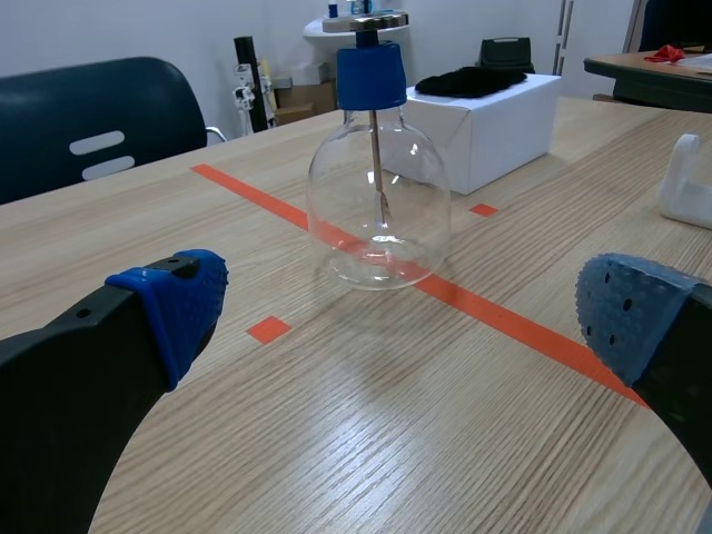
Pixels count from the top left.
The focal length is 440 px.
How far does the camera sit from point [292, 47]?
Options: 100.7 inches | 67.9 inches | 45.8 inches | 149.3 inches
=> 100.7 inches
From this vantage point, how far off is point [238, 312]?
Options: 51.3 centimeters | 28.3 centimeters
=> 28.3 centimeters
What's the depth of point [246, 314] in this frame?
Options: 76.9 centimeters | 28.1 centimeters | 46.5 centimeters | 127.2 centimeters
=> 28.1 centimeters
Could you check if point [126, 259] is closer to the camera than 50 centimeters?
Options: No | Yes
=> Yes
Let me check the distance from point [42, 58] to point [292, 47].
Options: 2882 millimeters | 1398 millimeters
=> 1398 millimeters
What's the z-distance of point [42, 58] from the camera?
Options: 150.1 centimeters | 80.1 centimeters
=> 150.1 centimeters
